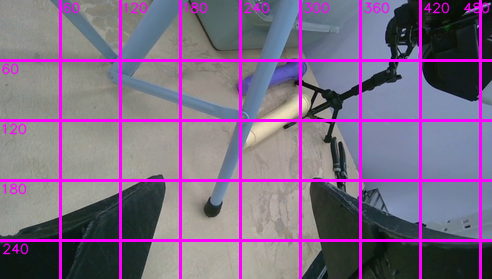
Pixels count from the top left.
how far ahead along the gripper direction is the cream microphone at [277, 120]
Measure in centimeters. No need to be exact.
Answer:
24
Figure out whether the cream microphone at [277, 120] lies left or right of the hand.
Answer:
right
